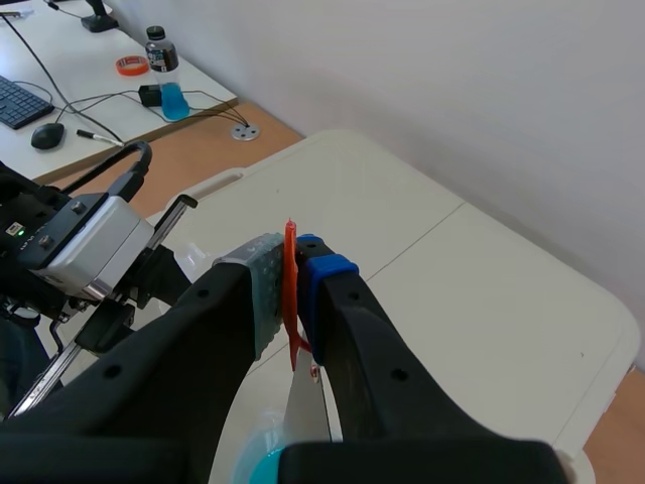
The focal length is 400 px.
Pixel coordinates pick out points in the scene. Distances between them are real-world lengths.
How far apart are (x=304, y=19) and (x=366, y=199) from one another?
1.573 feet

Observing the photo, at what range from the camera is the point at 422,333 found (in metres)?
0.452

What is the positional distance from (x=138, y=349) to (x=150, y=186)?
36.22 inches

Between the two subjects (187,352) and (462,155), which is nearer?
(187,352)

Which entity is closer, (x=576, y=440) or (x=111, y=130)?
(x=576, y=440)

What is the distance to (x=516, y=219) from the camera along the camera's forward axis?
69.8 centimetres

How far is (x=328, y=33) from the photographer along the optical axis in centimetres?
80.1

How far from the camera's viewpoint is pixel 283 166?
62.9 cm

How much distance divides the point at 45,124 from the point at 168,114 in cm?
29.7

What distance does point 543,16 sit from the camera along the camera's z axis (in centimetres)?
51.1

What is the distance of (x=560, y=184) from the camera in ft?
1.988

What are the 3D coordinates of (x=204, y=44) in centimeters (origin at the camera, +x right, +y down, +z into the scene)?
(-37.3, -58.6, 117.4)

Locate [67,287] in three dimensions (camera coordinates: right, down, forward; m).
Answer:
(-0.118, 0.022, 0.176)

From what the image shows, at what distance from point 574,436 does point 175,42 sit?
4.760 ft

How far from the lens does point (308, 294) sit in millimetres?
106

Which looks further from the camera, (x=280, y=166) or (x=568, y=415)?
(x=280, y=166)

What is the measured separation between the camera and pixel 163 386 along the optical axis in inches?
2.69

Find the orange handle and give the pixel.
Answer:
(291,293)
